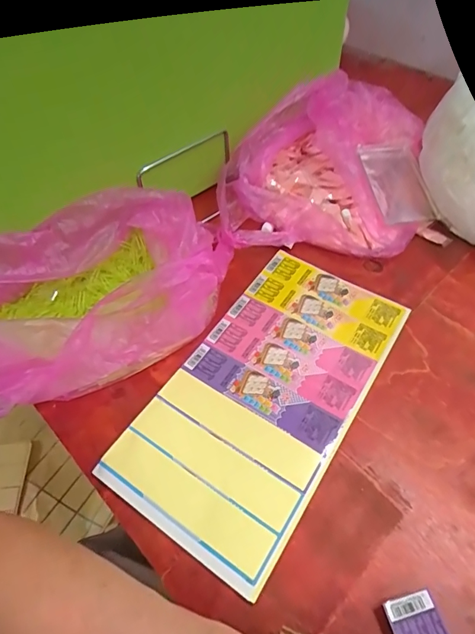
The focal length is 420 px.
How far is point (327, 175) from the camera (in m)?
0.54
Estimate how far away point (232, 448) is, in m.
0.43
